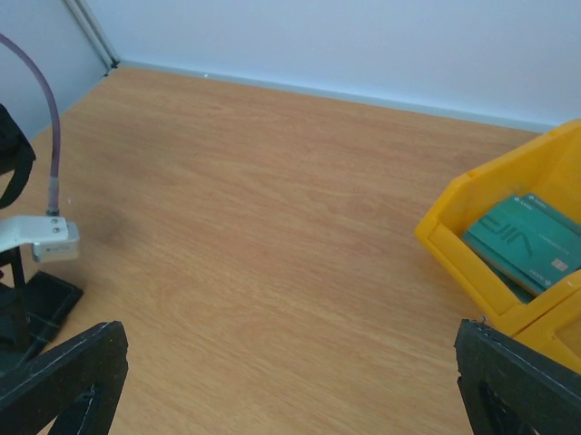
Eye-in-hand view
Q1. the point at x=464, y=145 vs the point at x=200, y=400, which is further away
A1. the point at x=464, y=145

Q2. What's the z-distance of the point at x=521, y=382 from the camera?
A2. 2.7 inches

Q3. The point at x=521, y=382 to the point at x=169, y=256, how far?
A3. 15.7 inches

